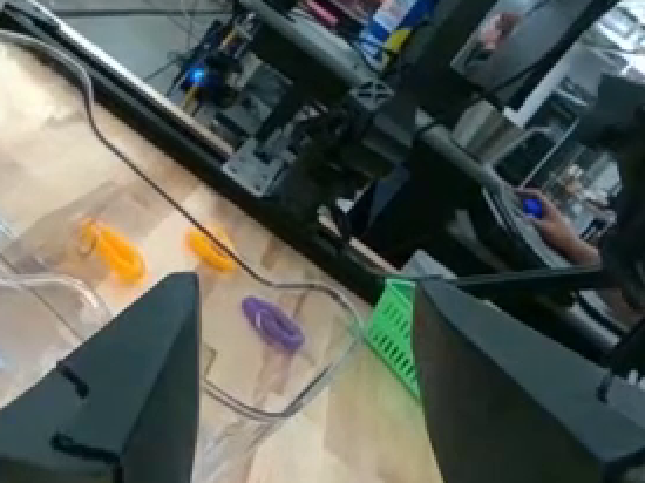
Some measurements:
The distance from the camera to the surface at <578, 427> comes out to 7.0 centimeters.
Comparing the surface at <521, 373> and the surface at <8, 113>, the more distant object is the surface at <8, 113>.
The surface at <430, 289> is more remote from the camera than the surface at <29, 420> by 4.1 centimeters.
The difference in camera distance, the surface at <289, 317> minus the surface at <294, 437>, is 15.1 centimeters.
